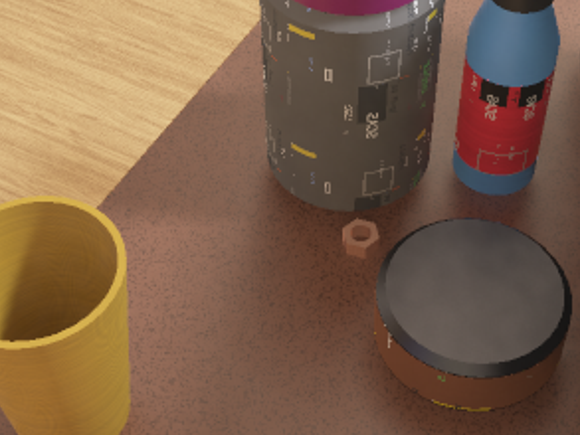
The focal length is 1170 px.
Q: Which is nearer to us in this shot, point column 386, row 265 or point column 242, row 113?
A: point column 386, row 265
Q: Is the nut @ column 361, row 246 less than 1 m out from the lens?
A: Yep.
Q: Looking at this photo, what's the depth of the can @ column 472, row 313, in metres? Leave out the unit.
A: 0.497
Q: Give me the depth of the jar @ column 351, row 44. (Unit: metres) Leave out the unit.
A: 0.488
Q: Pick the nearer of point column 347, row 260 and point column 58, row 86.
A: point column 347, row 260
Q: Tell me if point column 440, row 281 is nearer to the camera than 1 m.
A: Yep.
